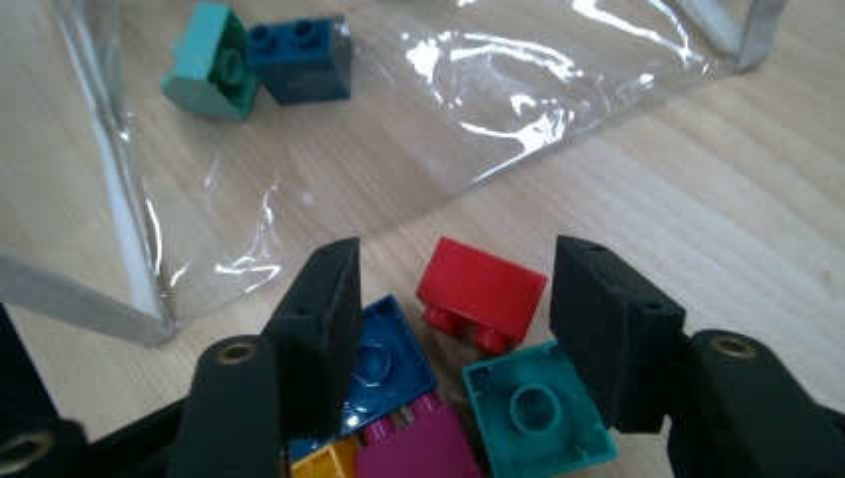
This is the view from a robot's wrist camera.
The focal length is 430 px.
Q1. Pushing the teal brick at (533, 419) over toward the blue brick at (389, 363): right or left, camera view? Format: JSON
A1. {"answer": "left"}

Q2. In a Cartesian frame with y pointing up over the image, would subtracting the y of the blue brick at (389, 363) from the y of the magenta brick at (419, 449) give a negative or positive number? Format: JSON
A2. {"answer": "negative"}

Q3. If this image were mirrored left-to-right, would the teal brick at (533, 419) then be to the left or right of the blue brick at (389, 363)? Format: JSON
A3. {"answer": "left"}

